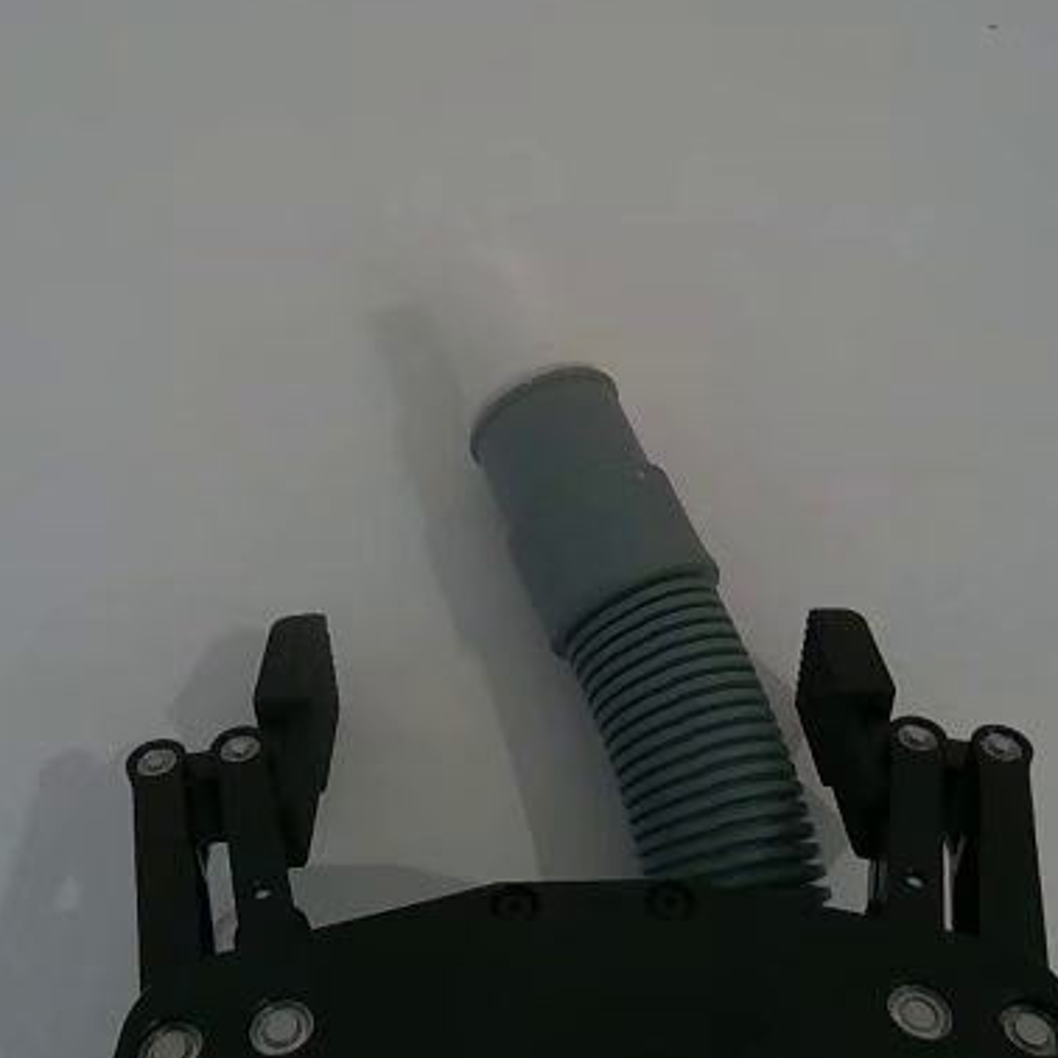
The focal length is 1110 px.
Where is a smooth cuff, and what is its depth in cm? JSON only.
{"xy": [575, 446], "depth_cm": 15.7}
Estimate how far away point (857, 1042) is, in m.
0.095
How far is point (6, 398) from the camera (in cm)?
18.0
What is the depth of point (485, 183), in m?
0.211
